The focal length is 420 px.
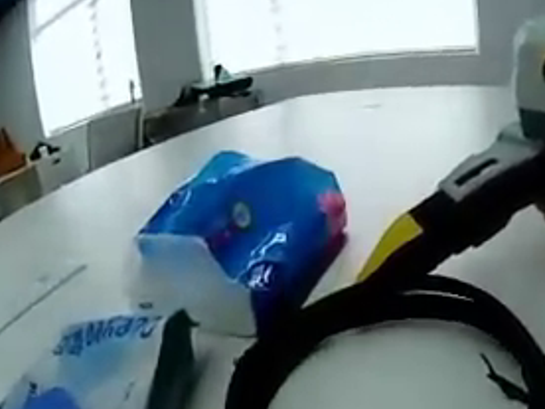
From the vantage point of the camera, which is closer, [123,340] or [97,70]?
[123,340]

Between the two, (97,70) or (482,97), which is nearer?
(482,97)

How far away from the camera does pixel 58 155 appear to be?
290.7 centimetres

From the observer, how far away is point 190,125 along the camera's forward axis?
2.520 meters

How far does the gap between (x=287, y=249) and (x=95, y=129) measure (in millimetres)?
2646

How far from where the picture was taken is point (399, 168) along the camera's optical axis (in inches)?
17.35

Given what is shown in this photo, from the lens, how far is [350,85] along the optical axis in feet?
7.234

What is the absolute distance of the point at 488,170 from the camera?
0.185 metres

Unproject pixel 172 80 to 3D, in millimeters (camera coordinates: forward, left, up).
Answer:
(2925, 773, 900)

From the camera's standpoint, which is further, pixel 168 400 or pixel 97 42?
pixel 97 42

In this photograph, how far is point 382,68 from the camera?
207.3 cm

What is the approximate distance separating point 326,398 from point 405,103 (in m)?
0.947

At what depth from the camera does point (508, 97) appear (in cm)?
91.4

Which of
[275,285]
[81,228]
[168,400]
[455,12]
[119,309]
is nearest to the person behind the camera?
[168,400]

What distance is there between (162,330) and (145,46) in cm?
323.9

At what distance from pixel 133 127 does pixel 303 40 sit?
1170 millimetres

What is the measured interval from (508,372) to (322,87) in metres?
2.288

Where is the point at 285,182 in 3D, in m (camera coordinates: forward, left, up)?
(0.267, -0.008, 0.014)

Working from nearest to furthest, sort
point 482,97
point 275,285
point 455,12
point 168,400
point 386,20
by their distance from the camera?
point 168,400 < point 275,285 < point 482,97 < point 455,12 < point 386,20

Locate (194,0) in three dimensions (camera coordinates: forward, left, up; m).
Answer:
(2.610, 0.626, 1.374)

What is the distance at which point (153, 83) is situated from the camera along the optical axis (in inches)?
120.07

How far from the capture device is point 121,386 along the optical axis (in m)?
0.154

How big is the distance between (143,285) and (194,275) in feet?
0.153
